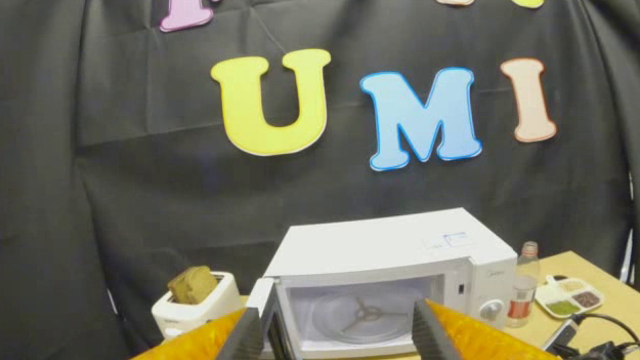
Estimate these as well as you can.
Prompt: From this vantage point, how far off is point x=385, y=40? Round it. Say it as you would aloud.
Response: ninety-three centimetres

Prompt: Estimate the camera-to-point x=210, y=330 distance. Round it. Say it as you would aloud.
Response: twelve centimetres

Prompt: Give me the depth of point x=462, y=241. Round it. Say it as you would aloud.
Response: fifty-seven centimetres

